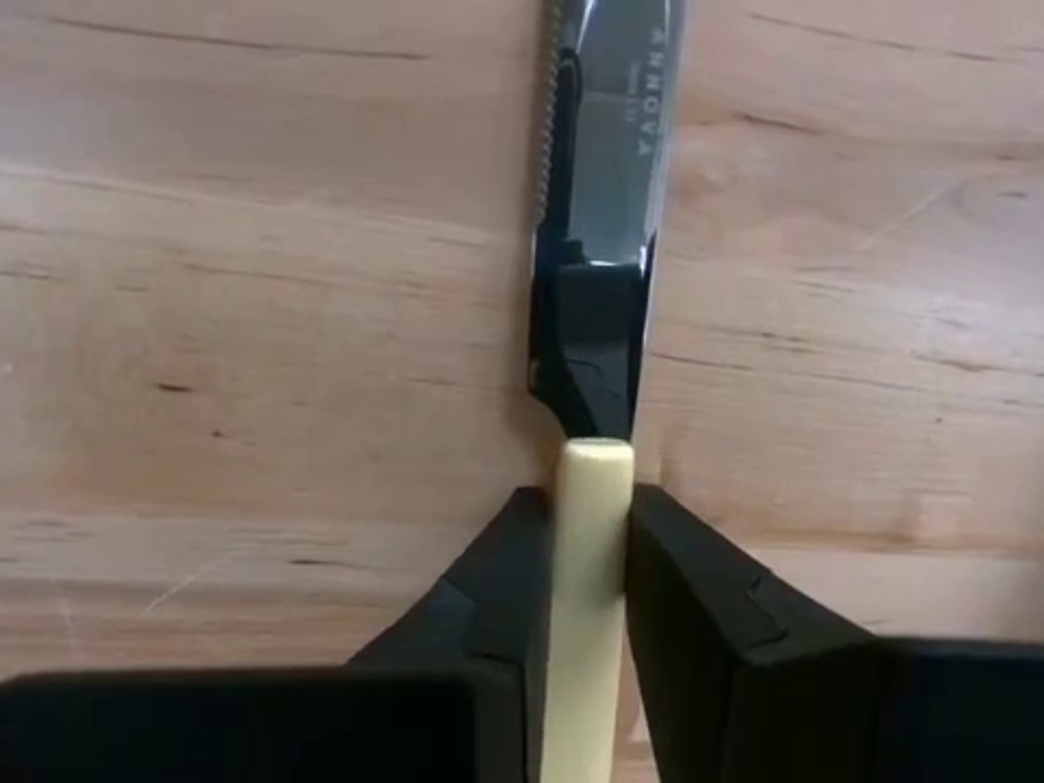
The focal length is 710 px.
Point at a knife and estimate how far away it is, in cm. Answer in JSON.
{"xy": [614, 44], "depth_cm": 8.1}
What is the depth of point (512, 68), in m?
0.080
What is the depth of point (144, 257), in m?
0.080
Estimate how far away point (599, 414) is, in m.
0.095
